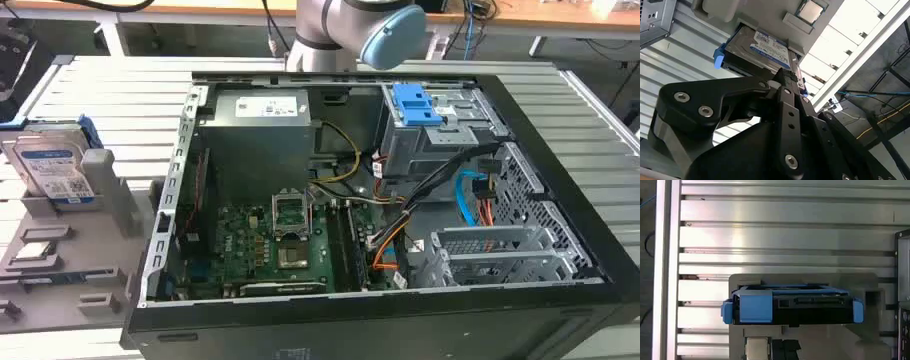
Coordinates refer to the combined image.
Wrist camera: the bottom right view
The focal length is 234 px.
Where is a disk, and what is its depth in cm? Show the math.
Position in the image: (793, 304)
Edges: (722, 305), (863, 305)
Apparent size = 863 − 722 = 141 px
Physical size ≈ 11.1 cm
Distance from the camera = focal length × physical size ÷ apparent size = 234 × 11.1 ÷ 141 = 18.4 cm
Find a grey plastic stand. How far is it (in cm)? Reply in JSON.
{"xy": [864, 340], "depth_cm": 21.1}
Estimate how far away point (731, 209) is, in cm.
35.1
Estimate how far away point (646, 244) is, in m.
1.180
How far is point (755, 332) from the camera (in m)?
0.328
